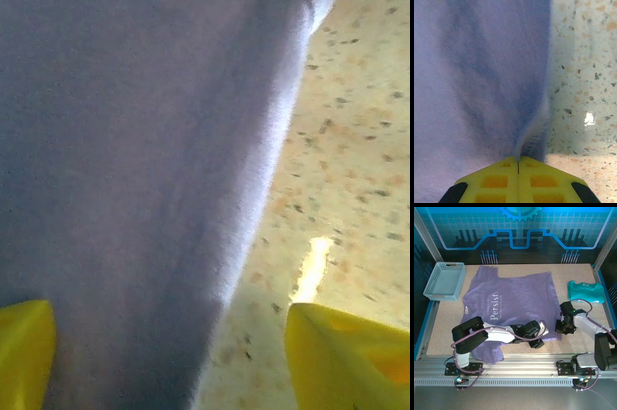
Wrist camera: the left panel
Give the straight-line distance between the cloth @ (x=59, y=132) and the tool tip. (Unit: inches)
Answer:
approx 2.1 in
